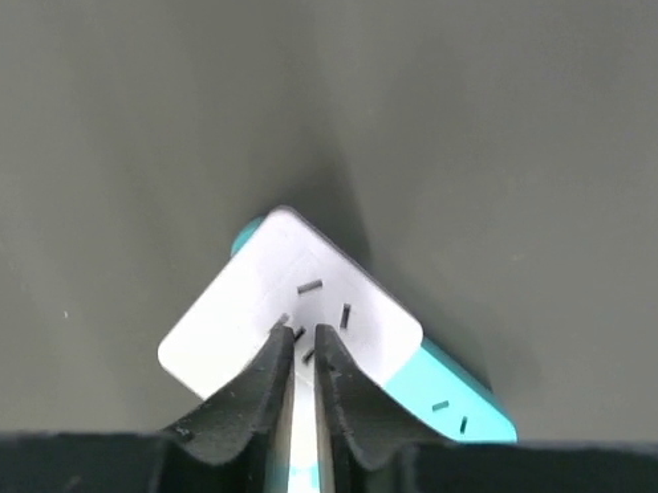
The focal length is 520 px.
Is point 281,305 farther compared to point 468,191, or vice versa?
point 468,191

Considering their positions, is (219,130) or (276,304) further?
(219,130)

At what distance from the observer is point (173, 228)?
0.789ft

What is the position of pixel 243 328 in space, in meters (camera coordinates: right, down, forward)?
(-0.025, 0.024, 0.150)

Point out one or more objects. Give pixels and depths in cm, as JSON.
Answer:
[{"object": "white socket cube", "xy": [231, 326], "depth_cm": 14.9}]

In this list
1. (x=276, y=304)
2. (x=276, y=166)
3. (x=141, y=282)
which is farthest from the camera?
(x=141, y=282)

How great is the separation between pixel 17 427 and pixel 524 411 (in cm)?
27.2

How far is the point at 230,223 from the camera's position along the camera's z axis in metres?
0.238

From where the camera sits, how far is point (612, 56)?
20.5 cm

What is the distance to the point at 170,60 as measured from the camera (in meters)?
0.220

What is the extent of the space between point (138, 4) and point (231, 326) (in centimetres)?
14.9

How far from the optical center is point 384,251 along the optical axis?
23.5 centimetres

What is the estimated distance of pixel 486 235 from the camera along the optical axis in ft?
0.751

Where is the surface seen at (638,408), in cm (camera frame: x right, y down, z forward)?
(14.7, 7.7, 24.5)

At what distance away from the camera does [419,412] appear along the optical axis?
217mm

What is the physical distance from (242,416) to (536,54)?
18.9 centimetres

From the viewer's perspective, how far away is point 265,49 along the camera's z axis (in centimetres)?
21.6

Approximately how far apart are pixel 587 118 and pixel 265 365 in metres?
0.175
